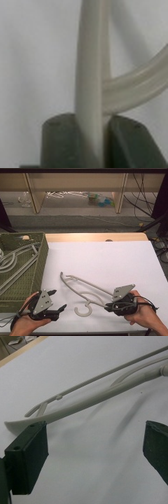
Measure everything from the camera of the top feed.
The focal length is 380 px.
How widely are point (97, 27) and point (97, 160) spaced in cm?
3.2

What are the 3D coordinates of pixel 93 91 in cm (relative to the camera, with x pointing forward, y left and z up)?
(8.4, -0.2, -0.2)

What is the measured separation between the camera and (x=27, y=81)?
18.3cm

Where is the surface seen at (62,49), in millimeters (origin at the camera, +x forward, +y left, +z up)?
(191, 11, 17)

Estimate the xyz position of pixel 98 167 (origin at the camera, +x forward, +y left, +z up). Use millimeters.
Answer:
(80, -3, -18)

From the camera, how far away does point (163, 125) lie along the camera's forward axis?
0.579 ft

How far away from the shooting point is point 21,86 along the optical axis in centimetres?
18.2

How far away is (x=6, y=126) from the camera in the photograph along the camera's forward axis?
17.3cm

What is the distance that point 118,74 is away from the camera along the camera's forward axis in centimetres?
18.6

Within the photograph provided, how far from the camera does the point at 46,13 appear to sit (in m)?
0.201

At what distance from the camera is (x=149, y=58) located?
7.53 inches

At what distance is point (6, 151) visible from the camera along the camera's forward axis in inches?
6.60

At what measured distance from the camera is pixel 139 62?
0.624 feet
